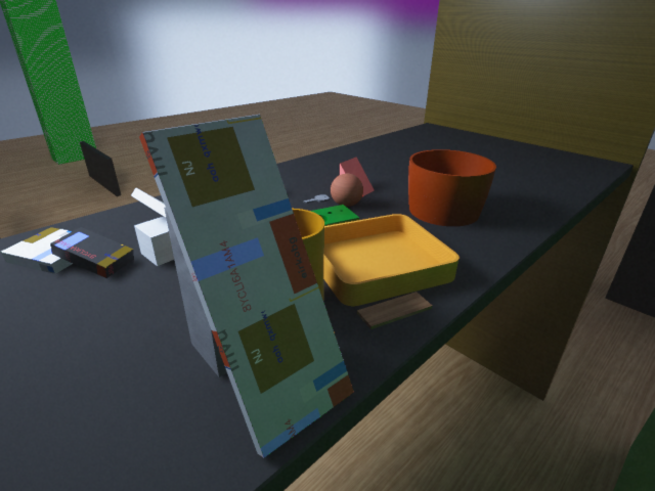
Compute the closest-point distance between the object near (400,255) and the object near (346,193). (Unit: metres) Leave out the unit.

0.089

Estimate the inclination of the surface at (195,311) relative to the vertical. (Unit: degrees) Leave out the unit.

0

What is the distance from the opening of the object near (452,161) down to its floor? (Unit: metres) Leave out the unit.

0.085

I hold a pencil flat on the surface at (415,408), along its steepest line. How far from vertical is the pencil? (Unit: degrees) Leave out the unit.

90

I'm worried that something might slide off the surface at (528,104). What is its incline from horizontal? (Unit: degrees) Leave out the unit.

90

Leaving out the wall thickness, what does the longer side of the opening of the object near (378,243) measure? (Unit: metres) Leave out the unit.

0.154

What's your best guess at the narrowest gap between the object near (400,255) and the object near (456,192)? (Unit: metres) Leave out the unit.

0.054

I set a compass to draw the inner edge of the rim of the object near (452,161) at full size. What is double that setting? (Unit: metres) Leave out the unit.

0.127

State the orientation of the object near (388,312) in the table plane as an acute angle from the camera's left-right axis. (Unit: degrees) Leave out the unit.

26

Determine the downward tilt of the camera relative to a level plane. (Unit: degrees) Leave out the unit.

30

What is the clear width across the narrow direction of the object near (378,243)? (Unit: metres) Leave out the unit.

0.138

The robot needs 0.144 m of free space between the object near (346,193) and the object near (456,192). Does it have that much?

no

